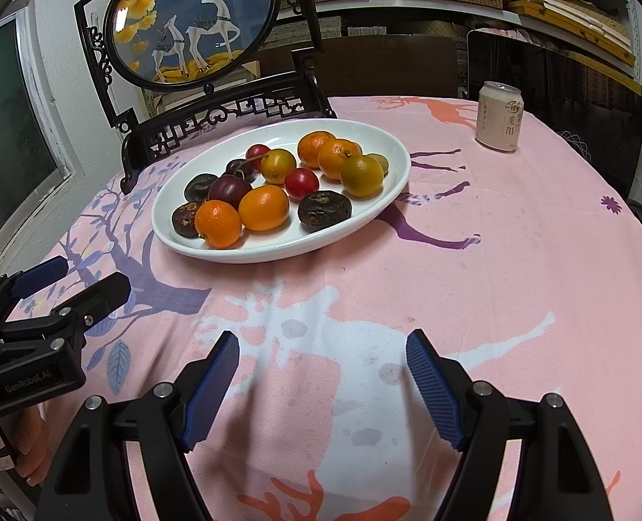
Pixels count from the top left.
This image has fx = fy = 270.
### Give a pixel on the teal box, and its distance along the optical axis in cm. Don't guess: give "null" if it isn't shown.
null

### Depth estimate for the tabletop seen at (506,284), please. Use a full sentence. Don't guess: give "null" if it isn't shown.
The photo places the tabletop seen at (506,284) at a depth of 15.7 centimeters.

### Tell me the distance from the camera to the pink tablecloth seen at (528,284). Use a full sentence. Don't guess: give "null" if it isn't shown.
The pink tablecloth seen at (528,284) sits 15.3 centimeters from the camera.

